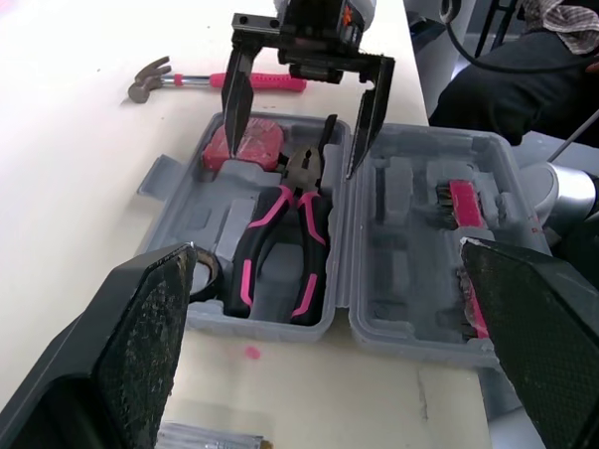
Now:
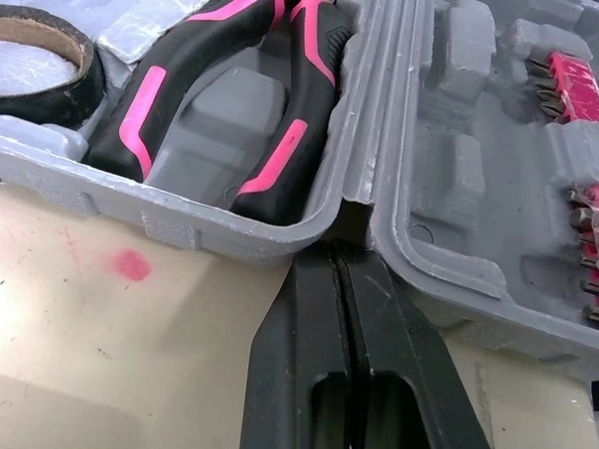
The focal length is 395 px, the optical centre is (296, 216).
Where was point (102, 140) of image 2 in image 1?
[232, 301]
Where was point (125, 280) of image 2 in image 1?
[251, 360]
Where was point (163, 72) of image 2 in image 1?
[250, 262]
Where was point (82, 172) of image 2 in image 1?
[231, 320]
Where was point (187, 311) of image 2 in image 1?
[280, 368]
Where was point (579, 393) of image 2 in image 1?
[472, 374]
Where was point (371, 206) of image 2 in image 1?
[348, 308]
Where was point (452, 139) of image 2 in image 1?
[391, 255]
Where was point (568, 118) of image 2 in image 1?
[457, 225]
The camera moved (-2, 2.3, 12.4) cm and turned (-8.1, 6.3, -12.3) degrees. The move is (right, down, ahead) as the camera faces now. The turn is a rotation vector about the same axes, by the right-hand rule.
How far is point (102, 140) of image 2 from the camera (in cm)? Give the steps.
Match in image 1: (232, 301)
Lens distortion: small
With the camera's turn undone = (232, 301) rotated by (8.1, -6.3, 12.3) degrees = (177, 225)
Disparity in y = 225 − 140 = 85 px
Pixels from centre = 225 − 216 = 9 px
Depth = (focal length × move down − pixels from centre × move ahead) / disparity = (395 × 2.3 − 9 × 12.4) / 85 = (908.5 − 111.6) / 85 = 796.9 / 85 = 9.4 cm
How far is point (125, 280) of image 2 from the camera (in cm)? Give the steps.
Match in image 1: (251, 360)
Lens distortion: small
With the camera's turn undone = (251, 360) rotated by (8.1, -6.3, 12.3) degrees = (186, 285)
Disparity in x = 186 − 125 = 61 px
Pixels from centre = 186 − 296 = -110 px
Depth = (focal length × move right − pixels from centre × move ahead) / disparity = (395 × (-2) − (-110) × 12.4) / 61 = (-790 − (-1364)) / 61 = 574 / 61 = 9.4 cm
